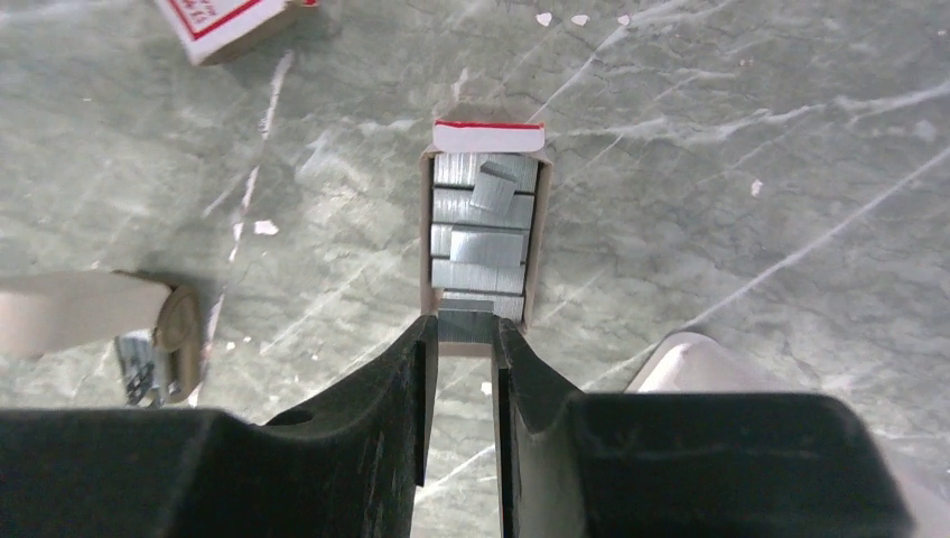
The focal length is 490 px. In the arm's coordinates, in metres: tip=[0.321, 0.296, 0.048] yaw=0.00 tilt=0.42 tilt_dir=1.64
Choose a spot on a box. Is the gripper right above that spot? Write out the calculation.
Box: at (459, 137)
Going straight down, the gripper lands at: (465, 327)
Offset right in the picture: about -0.003 m
Offset up in the picture: about 0.053 m
Picture right, in the arm's axes = (cos(yaw), sin(yaw)) = (cos(0.00), sin(0.00)) = (1.000, 0.000)
Picture up, in the arm's axes = (-sin(yaw), cos(yaw)) = (0.000, 1.000)
Move = offset right * picture right + offset up * picture up = -0.003 * (1.000, 0.000) + 0.053 * (0.000, 1.000) = (-0.003, 0.053) m
New position = tip + move = (0.321, 0.296) + (-0.003, 0.053) = (0.318, 0.349) m
Distance to move = sqrt((-0.003)^2 + 0.053^2) = 0.053 m
Lined up (within 0.02 m)? 0.053 >= 0.02, so no
